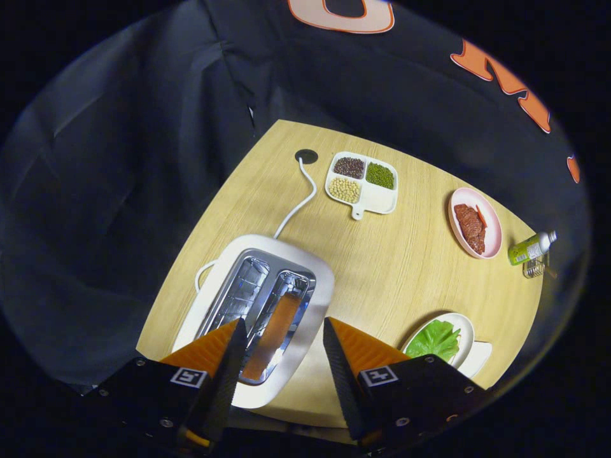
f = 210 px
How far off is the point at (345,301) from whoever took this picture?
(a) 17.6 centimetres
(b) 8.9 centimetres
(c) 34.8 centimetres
c
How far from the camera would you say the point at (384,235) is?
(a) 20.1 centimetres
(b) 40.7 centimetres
b
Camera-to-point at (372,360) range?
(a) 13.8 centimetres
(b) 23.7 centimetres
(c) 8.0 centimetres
c
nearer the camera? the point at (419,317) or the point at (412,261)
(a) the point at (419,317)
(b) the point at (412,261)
a
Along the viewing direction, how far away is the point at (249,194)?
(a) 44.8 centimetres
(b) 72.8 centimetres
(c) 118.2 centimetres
a
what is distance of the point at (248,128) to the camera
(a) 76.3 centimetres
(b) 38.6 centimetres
a
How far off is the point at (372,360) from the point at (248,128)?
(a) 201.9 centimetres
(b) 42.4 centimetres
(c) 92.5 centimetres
c
